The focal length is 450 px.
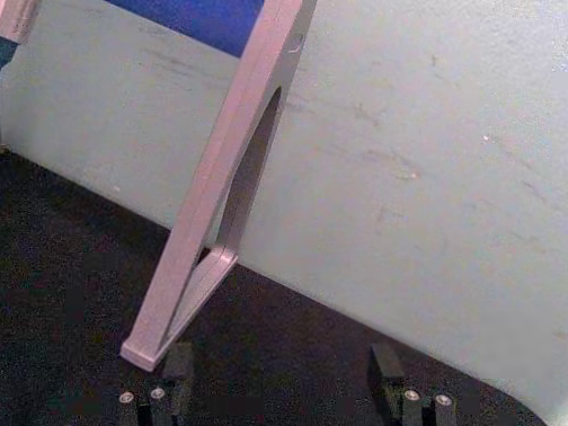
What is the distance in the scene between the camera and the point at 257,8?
0.26 metres

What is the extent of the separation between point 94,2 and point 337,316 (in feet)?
1.23

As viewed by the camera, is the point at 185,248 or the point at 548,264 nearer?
the point at 185,248

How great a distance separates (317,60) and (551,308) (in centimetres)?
29.9

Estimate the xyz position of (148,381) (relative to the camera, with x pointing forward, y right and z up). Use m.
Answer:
(0.284, -0.089, -0.110)

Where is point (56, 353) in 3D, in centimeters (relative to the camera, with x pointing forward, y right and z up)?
(27.4, -14.5, -9.0)

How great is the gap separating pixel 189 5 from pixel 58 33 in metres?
0.23

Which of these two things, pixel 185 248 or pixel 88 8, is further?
pixel 88 8

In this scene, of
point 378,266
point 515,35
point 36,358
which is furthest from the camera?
point 378,266

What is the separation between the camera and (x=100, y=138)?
44.7 cm

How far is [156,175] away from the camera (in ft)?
1.47

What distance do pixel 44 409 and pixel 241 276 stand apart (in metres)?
0.22

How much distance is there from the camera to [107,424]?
0.25m

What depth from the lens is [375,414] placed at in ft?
1.11

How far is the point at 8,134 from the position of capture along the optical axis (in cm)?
46.9

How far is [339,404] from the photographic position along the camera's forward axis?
0.33 meters

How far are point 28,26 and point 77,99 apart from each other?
179 millimetres

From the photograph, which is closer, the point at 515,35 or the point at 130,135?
the point at 515,35

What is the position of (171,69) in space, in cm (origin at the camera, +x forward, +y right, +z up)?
(40.7, -10.4, 13.3)

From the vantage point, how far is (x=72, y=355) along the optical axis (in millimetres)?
278

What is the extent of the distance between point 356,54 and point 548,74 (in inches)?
5.67

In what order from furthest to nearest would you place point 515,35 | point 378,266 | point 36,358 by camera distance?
point 378,266, point 515,35, point 36,358

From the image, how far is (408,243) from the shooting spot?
16.15 inches
